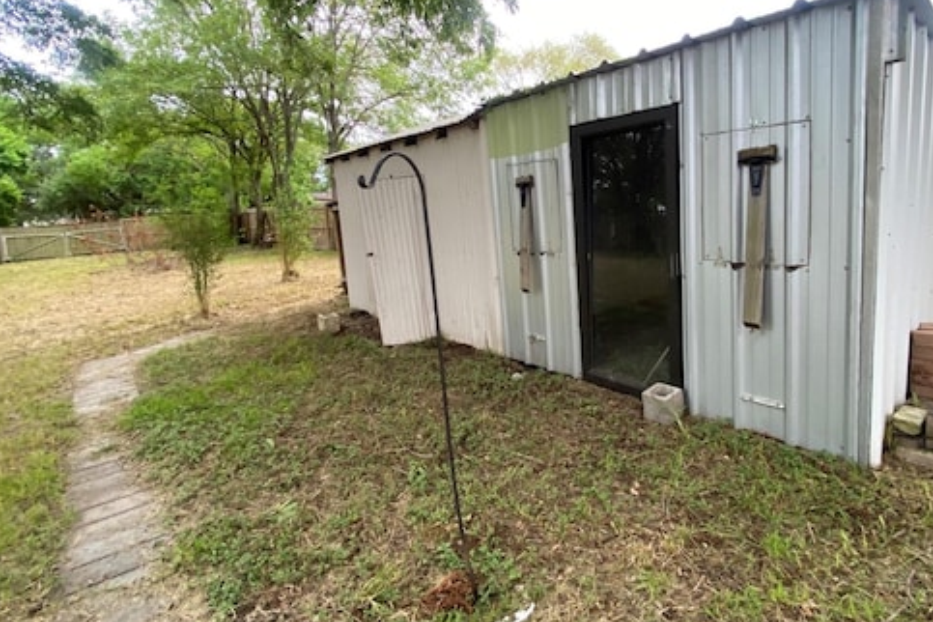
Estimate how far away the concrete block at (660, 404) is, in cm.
293.4
